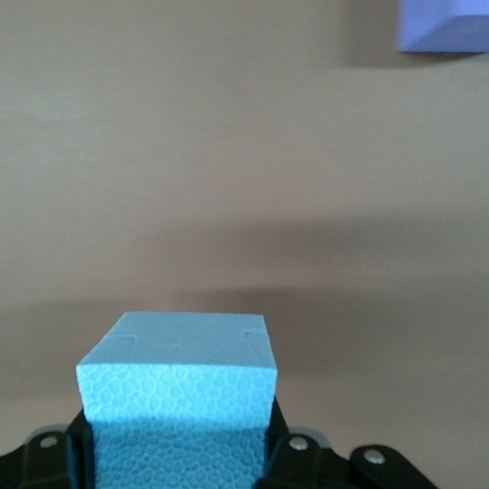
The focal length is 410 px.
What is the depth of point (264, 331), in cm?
15.7
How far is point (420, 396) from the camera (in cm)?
30.1
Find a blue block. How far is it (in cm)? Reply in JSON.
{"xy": [178, 385], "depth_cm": 12.0}
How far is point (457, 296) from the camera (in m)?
0.287
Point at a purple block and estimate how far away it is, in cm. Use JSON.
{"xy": [432, 25], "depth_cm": 21.4}
